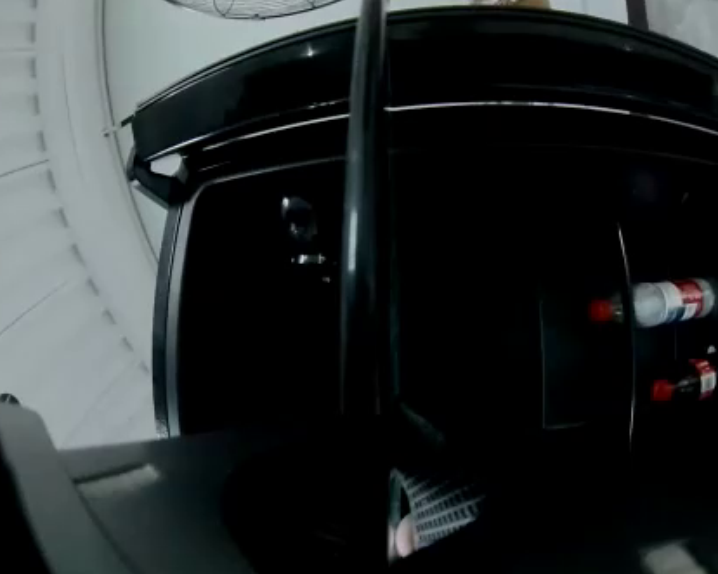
Prompt: Tell me the distance between the camera and point column 231, row 174. Round it. Say it as you would aloud.
Response: seventeen centimetres

Prompt: Which of point column 318, row 257 and point column 548, row 366 is at the front, depth-wise?
Response: point column 318, row 257

Prompt: Determine whether point column 313, row 162 is positioned farther from the camera than point column 547, row 391. Reply YES or NO.
Response: NO

Prompt: Find the distance between point column 214, row 158 and the camera. Round it. Say it as you would aloud.
Response: eighteen centimetres

Prompt: Please tell me the depth of point column 174, row 306 as seen from the camera. Round it. Say it as you would aloud.
Response: seventeen centimetres

Prompt: Point column 231, row 174 from point column 174, row 306, distance? Round it. Say it as you would aloud.
Response: ten centimetres

